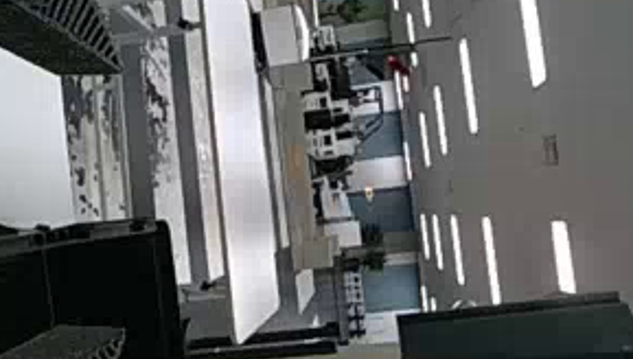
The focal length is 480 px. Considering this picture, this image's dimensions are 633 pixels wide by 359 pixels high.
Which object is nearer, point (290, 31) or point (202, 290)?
point (202, 290)

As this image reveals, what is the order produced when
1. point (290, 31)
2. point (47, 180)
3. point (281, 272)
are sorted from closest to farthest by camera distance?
point (47, 180) → point (290, 31) → point (281, 272)

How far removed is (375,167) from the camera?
40.977 ft

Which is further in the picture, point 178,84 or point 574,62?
point 574,62

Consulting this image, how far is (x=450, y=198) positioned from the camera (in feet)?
26.70

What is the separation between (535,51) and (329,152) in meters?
5.25

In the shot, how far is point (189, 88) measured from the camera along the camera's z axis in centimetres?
320.1

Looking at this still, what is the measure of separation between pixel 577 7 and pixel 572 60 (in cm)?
35.7

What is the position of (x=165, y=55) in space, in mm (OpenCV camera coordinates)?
(-918, -748, 2864)

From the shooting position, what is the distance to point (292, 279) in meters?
6.23

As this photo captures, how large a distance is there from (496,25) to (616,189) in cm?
258.4

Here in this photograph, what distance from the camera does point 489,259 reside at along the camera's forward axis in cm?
605.4

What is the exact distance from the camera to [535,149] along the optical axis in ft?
14.24

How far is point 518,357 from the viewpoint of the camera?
1485mm

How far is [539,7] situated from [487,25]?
1395mm

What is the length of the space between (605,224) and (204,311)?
2721mm

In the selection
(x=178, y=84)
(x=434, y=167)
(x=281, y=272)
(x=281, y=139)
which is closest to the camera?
(x=178, y=84)

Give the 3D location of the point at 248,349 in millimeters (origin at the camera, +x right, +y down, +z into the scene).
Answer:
(-325, 808, 2216)

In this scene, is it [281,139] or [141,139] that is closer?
[141,139]

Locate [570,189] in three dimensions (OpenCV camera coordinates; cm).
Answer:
(194.3, 8.0, 373.0)

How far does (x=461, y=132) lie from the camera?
6997 millimetres

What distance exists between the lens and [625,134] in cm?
294.4

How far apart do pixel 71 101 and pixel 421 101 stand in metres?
8.40
